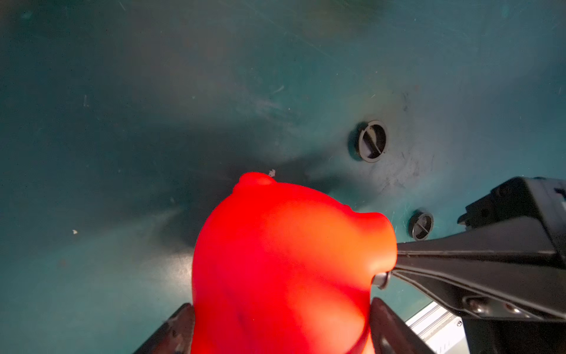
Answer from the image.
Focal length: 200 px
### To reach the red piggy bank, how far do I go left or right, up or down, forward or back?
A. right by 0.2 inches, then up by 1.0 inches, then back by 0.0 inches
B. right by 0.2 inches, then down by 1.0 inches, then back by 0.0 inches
A.

